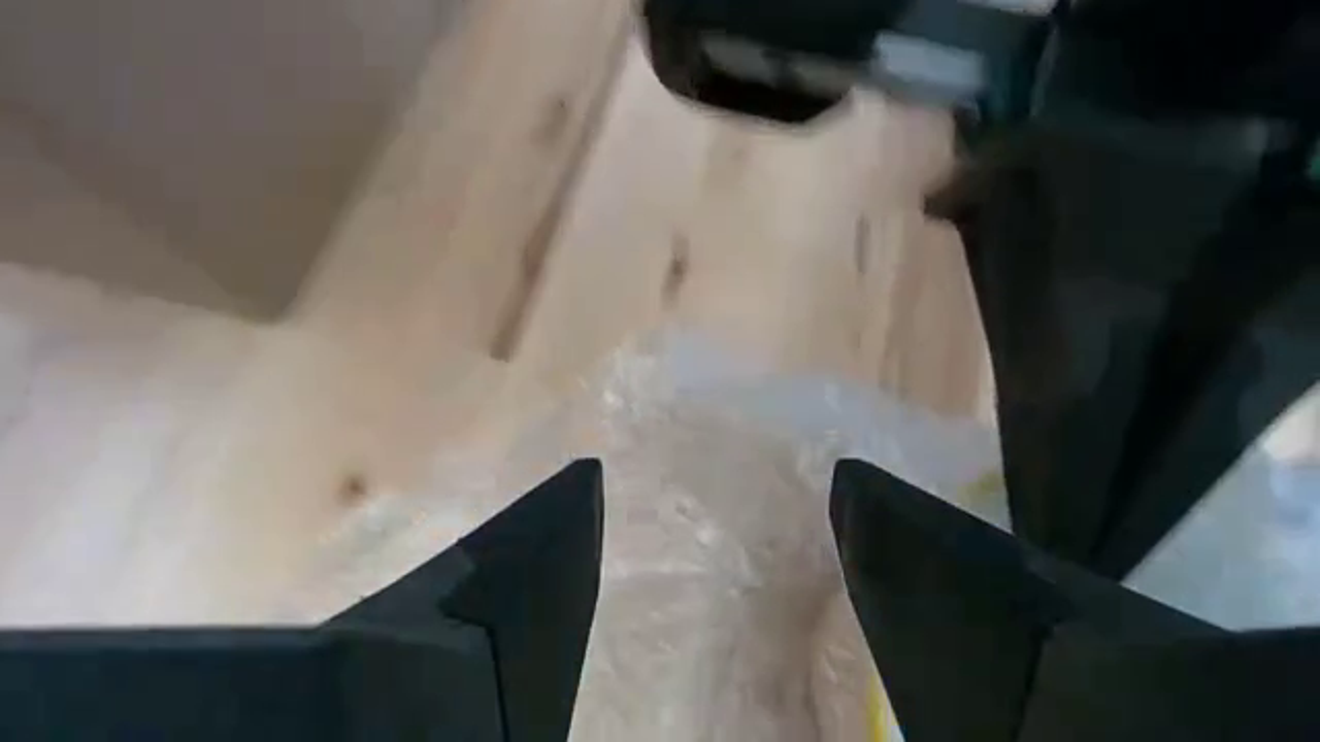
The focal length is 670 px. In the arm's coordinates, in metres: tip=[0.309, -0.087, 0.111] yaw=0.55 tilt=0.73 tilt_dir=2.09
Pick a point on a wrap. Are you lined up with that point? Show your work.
Wrap: at (702, 557)
Where the gripper would land if lowered straight down: (687, 574)
Offset right in the image ≈ 0.006 m
Offset up in the image ≈ 0.006 m
Image right, in the arm's axes = (cos(yaw), sin(yaw)) = (cos(0.55), sin(0.55)) = (0.853, 0.523)
Image up, in the arm's axes = (-sin(yaw), cos(yaw)) = (-0.523, 0.853)
Move = offset right × image right + offset up × image up = 0.006 × (0.853, 0.523) + 0.006 × (-0.523, 0.853) = (0.002, 0.008) m
Target = tip + move = (0.309, -0.087) + (0.002, 0.008) = (0.311, -0.079) m
Distance to move = √(0.002² + 0.008²) = 0.008 m
Lined up (within 0.02 m)? 0.008 < 0.02, so yes
